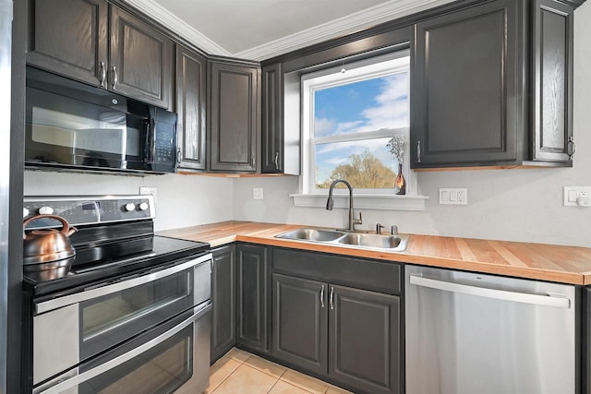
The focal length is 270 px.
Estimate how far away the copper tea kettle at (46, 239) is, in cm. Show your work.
Edges: (23, 230), (76, 230)
Actual size ≈ 22.2 cm
Size in the image = 76 - 23 = 53 px
Distance from the camera = focal length * actual size / size in the image = 270 * 22.2 / 53 = 113.1 cm
